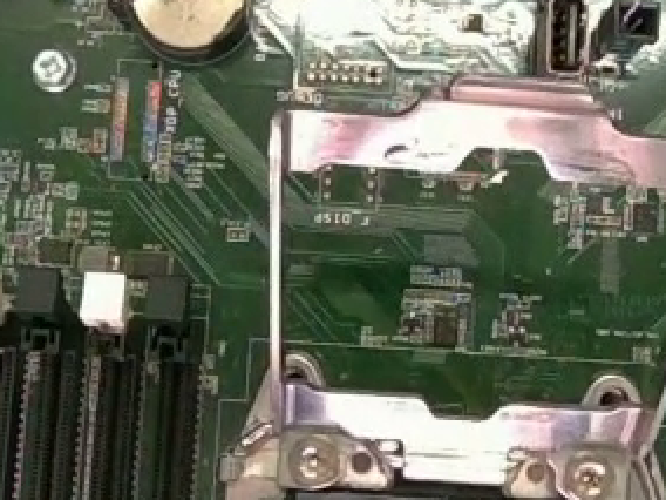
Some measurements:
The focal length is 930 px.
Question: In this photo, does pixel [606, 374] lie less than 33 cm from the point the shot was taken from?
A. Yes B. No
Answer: A

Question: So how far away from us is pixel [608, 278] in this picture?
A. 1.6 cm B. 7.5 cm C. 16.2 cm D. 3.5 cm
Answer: C

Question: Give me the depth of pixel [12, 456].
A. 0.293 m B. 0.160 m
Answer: B

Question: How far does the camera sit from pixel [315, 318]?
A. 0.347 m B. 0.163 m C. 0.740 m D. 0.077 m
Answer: B

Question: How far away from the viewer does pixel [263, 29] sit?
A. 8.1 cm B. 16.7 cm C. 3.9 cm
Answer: B

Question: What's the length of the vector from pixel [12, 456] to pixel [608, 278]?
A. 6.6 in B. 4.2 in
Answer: B

